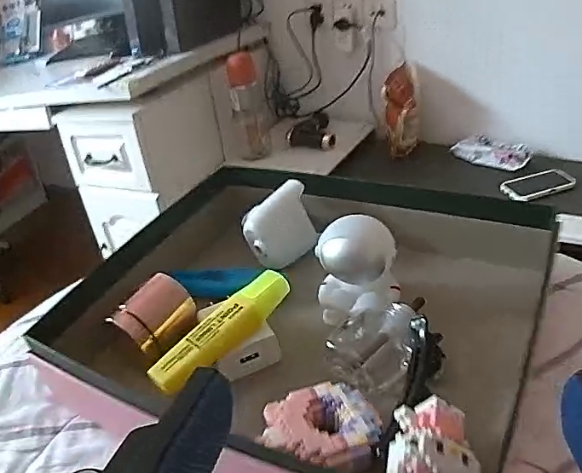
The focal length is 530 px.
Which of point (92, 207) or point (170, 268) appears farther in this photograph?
point (92, 207)

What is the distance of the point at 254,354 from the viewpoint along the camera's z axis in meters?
0.31

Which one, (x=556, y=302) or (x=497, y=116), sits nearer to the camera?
(x=556, y=302)

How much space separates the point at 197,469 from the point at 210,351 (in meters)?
0.20

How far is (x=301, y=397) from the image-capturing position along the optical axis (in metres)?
0.26

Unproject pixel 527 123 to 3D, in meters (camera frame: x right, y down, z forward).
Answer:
(0.559, -0.277, 1.149)

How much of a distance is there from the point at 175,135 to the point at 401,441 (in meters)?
1.02

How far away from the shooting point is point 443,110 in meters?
1.24

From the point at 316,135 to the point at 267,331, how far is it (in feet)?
3.21

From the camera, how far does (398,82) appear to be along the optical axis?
1184 millimetres

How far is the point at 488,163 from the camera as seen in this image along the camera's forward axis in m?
1.14

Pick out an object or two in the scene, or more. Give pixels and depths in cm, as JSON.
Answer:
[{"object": "pink brick doughnut", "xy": [324, 416], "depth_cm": 24.9}, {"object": "white-pink brick cat", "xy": [435, 454], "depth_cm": 20.1}, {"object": "yellow highlighter", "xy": [217, 331], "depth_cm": 29.4}]

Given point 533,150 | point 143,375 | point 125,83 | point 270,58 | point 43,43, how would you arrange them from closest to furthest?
point 143,375
point 125,83
point 533,150
point 270,58
point 43,43

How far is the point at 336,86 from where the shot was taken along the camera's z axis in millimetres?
1343

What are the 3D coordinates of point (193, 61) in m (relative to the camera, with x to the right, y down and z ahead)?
(-0.232, -0.390, 1.137)

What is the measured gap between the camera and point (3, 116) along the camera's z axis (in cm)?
125.5

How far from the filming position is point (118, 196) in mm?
1181

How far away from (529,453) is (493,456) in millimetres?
19
